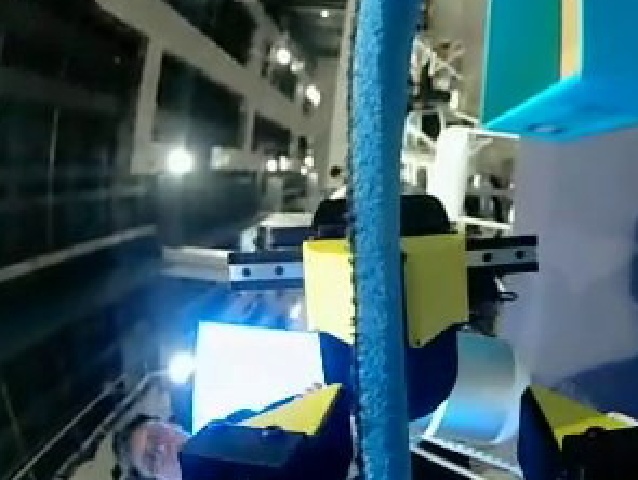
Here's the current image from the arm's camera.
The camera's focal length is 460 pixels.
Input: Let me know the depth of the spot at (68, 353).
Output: Approximately 5316 mm.
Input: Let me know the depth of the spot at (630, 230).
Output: Approximately 444 mm.
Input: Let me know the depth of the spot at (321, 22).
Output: Approximately 7000 mm.
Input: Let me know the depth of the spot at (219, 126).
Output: Approximately 7459 mm.
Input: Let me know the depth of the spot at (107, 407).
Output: Approximately 5785 mm.
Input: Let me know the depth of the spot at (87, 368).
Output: Approximately 5645 mm.
